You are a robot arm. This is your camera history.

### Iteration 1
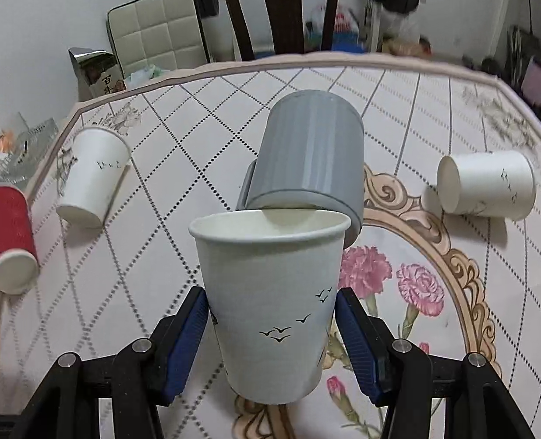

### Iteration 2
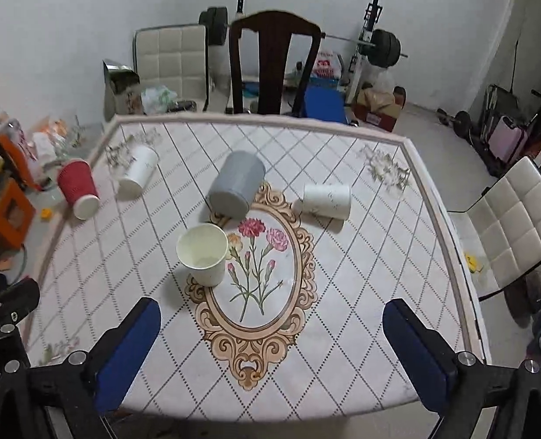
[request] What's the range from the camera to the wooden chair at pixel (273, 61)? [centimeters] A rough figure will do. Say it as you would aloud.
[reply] One hundred ten centimetres
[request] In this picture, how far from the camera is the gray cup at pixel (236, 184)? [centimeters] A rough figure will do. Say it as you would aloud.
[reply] Forty-five centimetres
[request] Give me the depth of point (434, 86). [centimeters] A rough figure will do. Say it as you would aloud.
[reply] Two hundred fifteen centimetres
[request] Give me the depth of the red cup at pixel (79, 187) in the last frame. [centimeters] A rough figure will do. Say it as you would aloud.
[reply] Forty-three centimetres
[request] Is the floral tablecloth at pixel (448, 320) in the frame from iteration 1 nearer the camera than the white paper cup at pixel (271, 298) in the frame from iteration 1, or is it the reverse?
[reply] The white paper cup
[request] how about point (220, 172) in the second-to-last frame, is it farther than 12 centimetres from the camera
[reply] Yes
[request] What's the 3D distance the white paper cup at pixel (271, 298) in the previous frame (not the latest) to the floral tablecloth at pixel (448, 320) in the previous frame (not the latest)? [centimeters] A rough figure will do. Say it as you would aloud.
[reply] Fourteen centimetres
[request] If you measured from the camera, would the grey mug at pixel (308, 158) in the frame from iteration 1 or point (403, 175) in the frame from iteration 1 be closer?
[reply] The grey mug at pixel (308, 158) in the frame from iteration 1
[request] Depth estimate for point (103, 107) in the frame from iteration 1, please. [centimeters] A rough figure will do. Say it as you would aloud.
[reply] Thirty-two centimetres
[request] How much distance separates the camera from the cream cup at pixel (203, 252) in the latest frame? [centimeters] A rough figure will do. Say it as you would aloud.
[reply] Thirty-nine centimetres
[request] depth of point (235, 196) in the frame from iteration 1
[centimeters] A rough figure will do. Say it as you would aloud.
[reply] Twenty-one centimetres
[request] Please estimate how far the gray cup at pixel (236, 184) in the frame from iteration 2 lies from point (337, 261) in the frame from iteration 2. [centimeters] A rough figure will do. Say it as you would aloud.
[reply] Twenty-two centimetres
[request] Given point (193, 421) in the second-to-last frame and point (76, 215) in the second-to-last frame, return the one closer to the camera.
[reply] Point (193, 421) in the second-to-last frame
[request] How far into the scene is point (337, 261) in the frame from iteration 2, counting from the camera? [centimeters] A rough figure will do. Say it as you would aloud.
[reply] Forty-six centimetres
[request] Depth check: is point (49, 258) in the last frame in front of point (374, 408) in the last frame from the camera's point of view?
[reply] No
